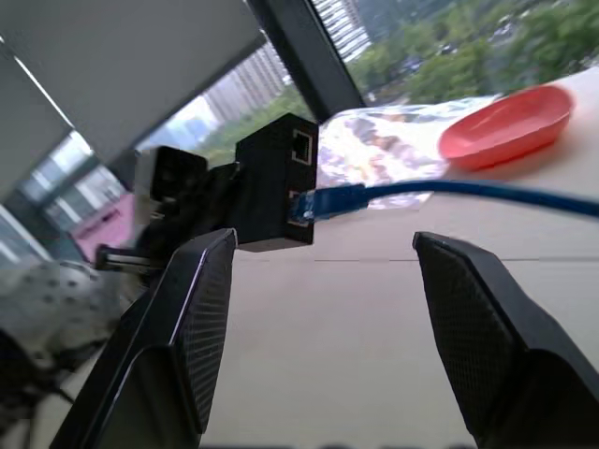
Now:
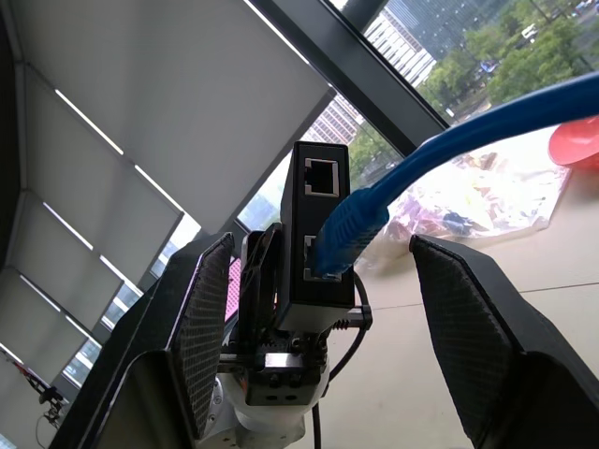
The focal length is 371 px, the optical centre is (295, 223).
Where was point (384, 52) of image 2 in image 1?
[325, 18]
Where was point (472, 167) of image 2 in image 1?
[374, 146]
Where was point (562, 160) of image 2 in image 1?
[446, 154]
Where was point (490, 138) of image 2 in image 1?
moved
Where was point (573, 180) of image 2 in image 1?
[450, 173]
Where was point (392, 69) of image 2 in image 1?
[329, 38]
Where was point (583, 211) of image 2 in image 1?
[451, 201]
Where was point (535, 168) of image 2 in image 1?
[425, 158]
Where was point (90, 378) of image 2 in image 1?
on the gripper
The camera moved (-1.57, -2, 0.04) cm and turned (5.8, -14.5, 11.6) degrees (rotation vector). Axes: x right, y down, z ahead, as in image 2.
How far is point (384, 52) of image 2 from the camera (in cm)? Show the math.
Match in image 1: (325, 18)
Lens distortion: small
Without the rotation = (325, 18) rotated by (-5.8, 14.5, -11.6) degrees = (380, 47)
Shift in y = 47 - 52 = -5 px, too small to triangulate
Depth by eye ~ 115.9 cm
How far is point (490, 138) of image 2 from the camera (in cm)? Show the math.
Match in image 1: it moved, so can't triangulate
Depth by eye ~ 6.2 cm
